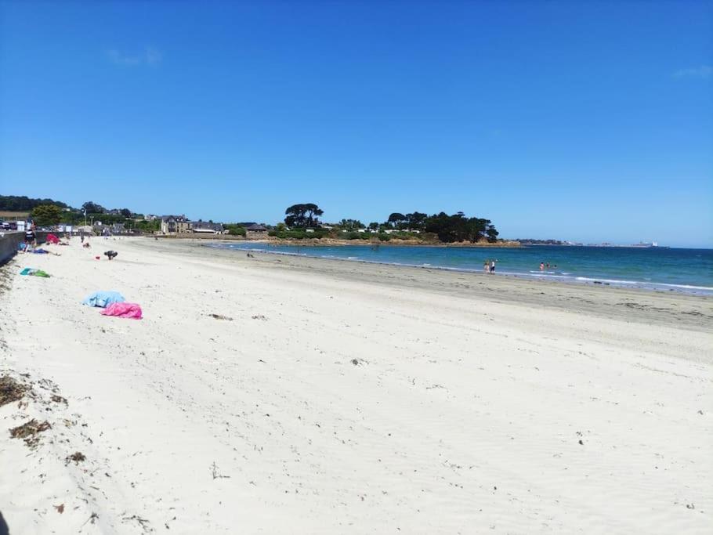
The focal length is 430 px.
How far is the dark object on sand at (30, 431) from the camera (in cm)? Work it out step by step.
Opposite edges: (11, 438), (48, 422)
True span ≈ 36.9 cm
Apparent span = √((48 − 11)² + (438 − 422)²) = 40 px
Depth = focal length × true span ÷ apparent span = 430 × 36.9 ÷ 40 = 396.7 cm
